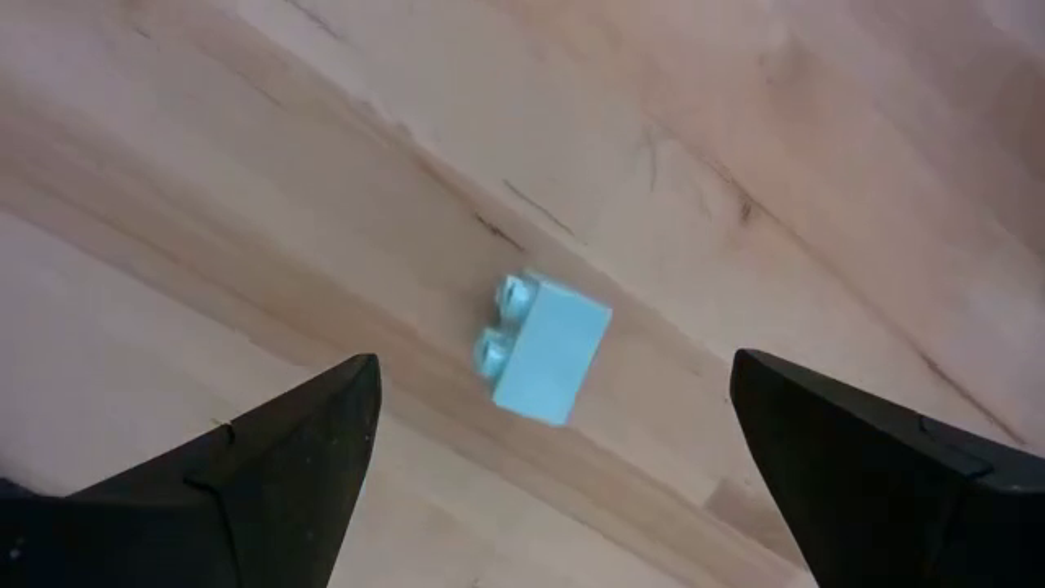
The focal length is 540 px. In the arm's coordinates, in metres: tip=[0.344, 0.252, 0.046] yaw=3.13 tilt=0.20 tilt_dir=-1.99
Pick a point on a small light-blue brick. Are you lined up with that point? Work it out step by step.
Small light-blue brick: at (547, 347)
Where the gripper would land: (558, 354)
Offset right in the picture ≈ -0.003 m
Offset up in the picture ≈ 0.002 m
Picture right, in the arm's axes = (cos(yaw), sin(yaw)) = (cos(3.13), sin(3.13)) = (-1.000, 0.012)
Picture up, in the arm's axes = (-sin(yaw), cos(yaw)) = (-0.012, -1.000)
Move = offset right × picture right + offset up × picture up = -0.003 × (-1.000, 0.012) + 0.002 × (-0.012, -1.000) = (0.003, -0.002) m
New position = tip + move = (0.344, 0.252) + (0.003, -0.002) = (0.347, 0.250) m
Distance to move = √(0.003² + (-0.002)²) = 0.004 m
Lined up (within 0.02 m)? 0.004 < 0.02, so yes
